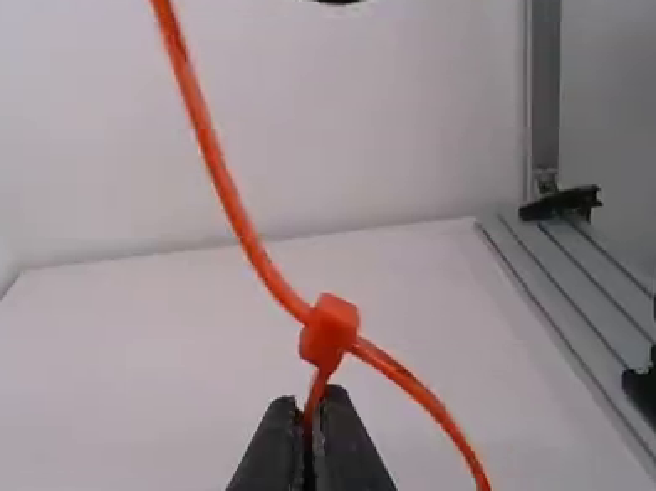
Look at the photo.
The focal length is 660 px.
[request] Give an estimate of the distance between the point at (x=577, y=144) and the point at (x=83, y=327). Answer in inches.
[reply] 27.6 inches
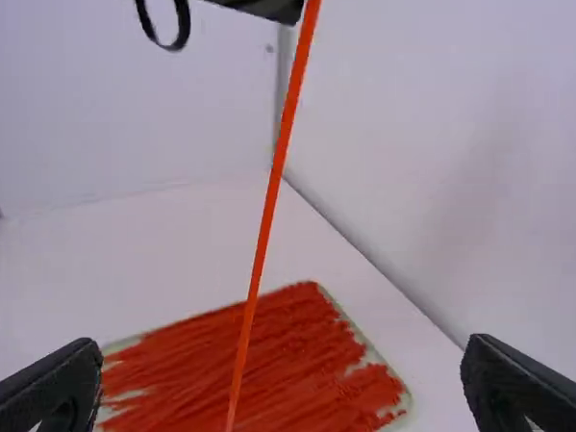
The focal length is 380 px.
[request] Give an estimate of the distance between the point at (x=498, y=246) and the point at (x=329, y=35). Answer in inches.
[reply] 19.7 inches
